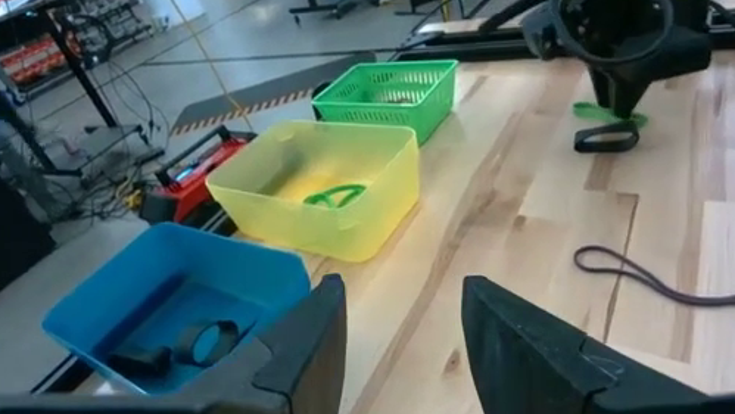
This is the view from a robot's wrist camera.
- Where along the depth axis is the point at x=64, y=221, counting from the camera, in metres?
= 2.585
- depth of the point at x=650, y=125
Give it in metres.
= 0.457
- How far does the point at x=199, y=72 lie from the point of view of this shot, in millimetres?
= 4182
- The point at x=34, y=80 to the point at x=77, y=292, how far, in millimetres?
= 4553
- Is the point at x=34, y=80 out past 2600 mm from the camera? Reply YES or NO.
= YES
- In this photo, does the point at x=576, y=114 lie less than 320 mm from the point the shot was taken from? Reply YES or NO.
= NO
